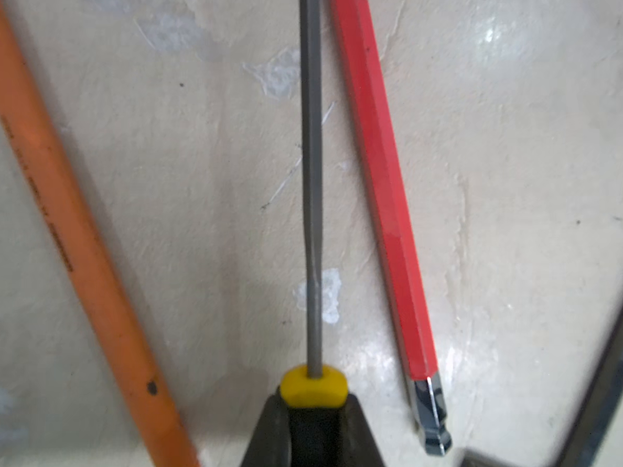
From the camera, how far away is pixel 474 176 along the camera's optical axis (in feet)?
0.404

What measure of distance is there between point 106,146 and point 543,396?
0.570 feet

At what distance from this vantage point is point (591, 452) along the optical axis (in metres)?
0.134

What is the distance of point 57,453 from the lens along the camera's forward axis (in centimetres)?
11.4

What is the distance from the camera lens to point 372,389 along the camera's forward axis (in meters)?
0.126

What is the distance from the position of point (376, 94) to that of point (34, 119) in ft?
0.320

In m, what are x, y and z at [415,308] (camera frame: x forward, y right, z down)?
(0.114, 0.033, 0.022)

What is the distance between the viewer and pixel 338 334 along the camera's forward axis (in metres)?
0.122

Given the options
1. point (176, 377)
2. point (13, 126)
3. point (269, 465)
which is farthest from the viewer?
point (176, 377)

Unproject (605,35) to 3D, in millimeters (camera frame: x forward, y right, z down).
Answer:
(125, 107, -67)

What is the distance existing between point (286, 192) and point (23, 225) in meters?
0.079

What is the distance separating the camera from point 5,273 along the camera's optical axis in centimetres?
10.6

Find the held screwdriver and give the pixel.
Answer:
[311,172]

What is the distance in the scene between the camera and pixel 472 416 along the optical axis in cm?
13.3

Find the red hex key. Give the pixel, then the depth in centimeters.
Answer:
(377, 172), 11.1 centimeters

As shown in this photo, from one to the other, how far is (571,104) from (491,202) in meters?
0.045

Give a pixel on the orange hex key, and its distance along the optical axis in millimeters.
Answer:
(45, 172), 96 millimeters

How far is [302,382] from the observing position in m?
0.088

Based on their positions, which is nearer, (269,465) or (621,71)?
(269,465)

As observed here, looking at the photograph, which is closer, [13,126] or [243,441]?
[13,126]
